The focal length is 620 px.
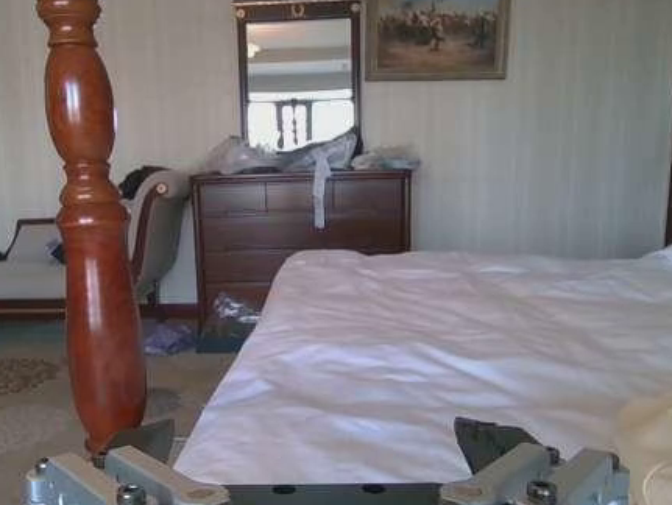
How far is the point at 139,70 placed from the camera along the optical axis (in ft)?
12.022

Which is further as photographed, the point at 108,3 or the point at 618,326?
the point at 108,3

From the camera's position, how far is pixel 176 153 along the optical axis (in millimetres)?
3726

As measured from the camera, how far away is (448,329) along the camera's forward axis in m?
0.956

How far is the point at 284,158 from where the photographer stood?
10.985ft

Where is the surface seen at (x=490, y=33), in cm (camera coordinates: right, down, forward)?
(87.5, -125.0, 368.3)

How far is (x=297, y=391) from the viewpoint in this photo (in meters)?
0.700

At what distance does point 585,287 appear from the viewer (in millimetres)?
1342

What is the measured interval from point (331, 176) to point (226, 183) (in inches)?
21.83

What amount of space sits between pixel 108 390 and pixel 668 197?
3841mm

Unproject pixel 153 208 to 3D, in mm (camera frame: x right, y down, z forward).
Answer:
(-913, -221, 3028)

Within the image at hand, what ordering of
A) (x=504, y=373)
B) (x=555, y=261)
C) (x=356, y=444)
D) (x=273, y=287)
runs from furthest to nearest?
(x=555, y=261), (x=273, y=287), (x=504, y=373), (x=356, y=444)

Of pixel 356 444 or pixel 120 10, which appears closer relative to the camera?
pixel 356 444

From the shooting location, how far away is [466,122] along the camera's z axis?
3.749m

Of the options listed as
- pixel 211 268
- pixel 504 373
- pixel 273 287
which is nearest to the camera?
pixel 504 373

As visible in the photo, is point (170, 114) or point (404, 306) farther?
point (170, 114)

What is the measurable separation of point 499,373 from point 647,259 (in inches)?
53.05

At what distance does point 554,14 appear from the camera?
368.8 centimetres

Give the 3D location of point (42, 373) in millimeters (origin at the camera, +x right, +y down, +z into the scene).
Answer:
(-1358, 559, 2712)

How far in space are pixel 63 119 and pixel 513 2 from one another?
349.3 cm

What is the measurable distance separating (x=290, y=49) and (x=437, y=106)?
921mm

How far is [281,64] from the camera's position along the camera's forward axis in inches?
143.40

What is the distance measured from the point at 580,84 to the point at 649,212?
34.05 inches
